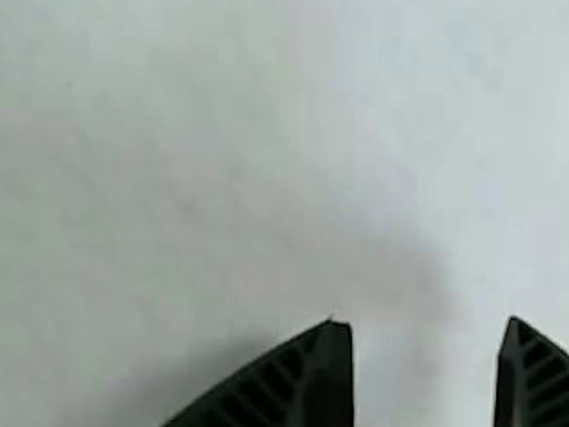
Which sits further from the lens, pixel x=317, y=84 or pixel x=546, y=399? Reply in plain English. Pixel x=317, y=84, by depth.
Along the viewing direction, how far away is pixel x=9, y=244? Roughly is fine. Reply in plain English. Maybe 13 cm.
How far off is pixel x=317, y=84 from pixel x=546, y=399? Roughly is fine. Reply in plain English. It's about 6 cm.
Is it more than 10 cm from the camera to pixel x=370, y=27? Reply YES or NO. YES.
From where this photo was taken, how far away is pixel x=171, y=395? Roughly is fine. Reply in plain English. That's 14 cm.
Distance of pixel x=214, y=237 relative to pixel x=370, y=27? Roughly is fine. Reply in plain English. Around 4 cm.
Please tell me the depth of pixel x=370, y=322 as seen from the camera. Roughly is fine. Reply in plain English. Roughly 14 cm.
